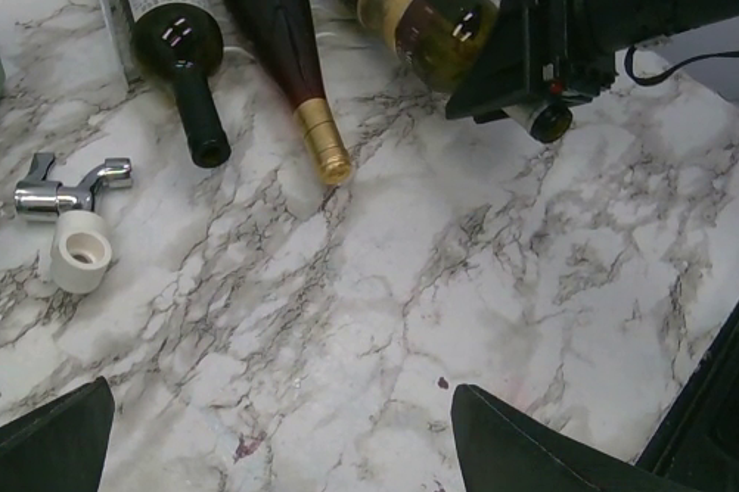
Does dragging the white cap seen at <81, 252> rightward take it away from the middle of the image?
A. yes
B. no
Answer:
B
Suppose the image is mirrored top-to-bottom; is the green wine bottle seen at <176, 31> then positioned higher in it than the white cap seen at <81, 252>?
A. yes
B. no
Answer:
B
